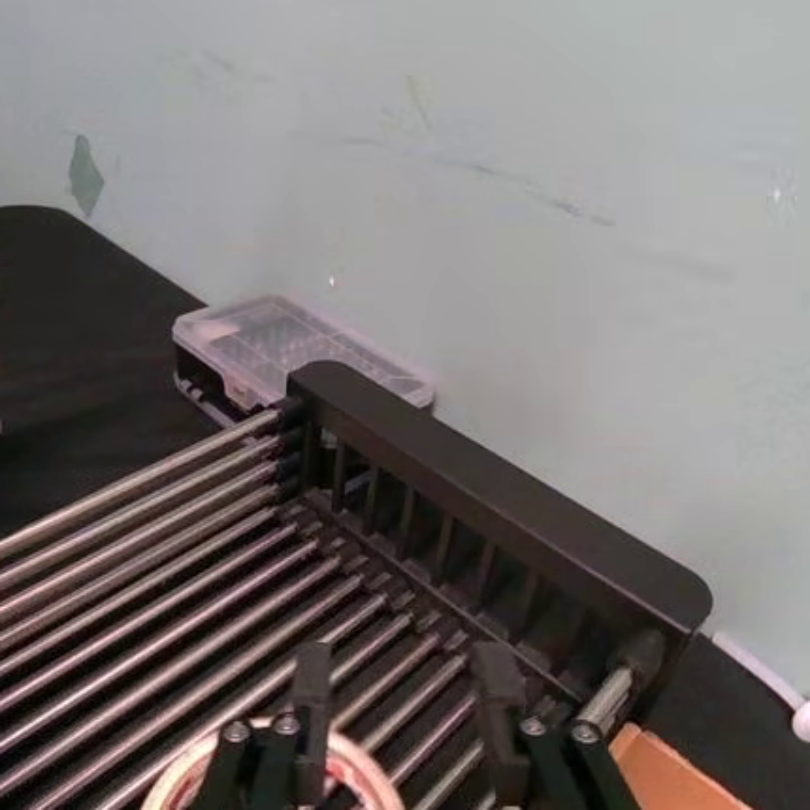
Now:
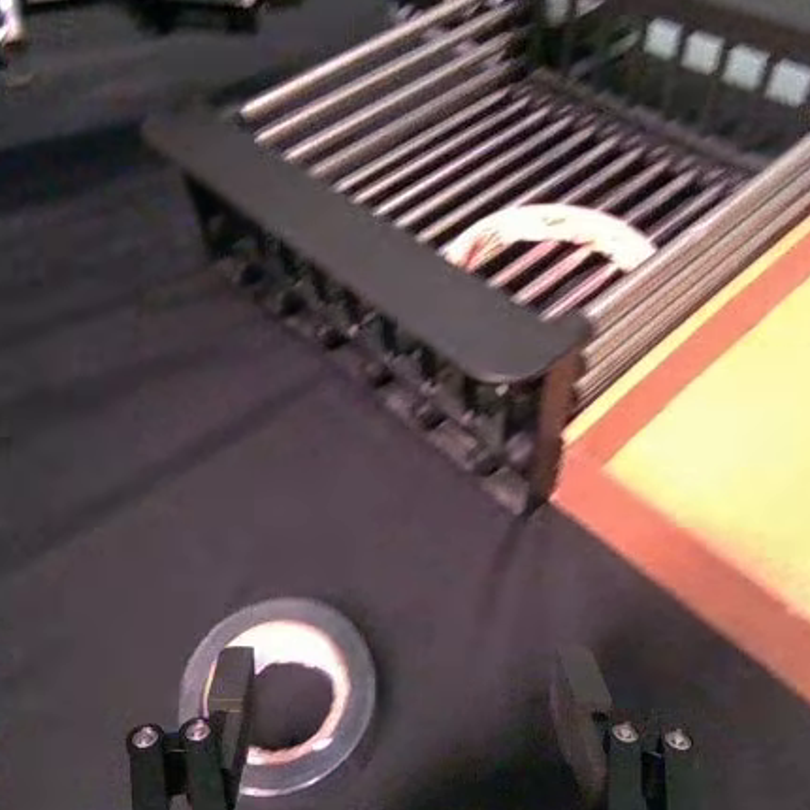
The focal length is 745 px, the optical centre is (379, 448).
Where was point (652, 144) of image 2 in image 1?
[424, 609]
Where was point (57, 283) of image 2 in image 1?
out of view
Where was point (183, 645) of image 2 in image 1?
out of view
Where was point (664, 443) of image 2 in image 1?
out of view
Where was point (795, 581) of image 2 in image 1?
out of view
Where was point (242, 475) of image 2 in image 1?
out of view
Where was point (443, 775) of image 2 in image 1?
out of view
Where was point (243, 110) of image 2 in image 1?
out of view
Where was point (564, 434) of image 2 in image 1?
out of view
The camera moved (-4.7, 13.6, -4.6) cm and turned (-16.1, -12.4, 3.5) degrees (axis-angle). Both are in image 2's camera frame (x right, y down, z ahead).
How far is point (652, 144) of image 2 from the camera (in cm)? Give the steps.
Same point in image 1: (424, 609)
Lens distortion: small
With the camera's turn undone = (424, 609) rotated by (16.1, 12.4, -3.5) degrees = (593, 390)
Disparity in y = 390 - 144 = 246 px
Pixels from centre = 390 - 448 = -58 px
Depth = (focal length * move down - pixels from centre * move ahead) / disparity = (745 * 13.6 - (-58) * (-4.6)) / 246 = (10132 - 266.8) / 246 = 9865.2 / 246 = 40.1 cm
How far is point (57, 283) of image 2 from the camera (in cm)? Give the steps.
Same point in image 1: out of view, so can't triangulate
Depth by eye ~ 39.2 cm
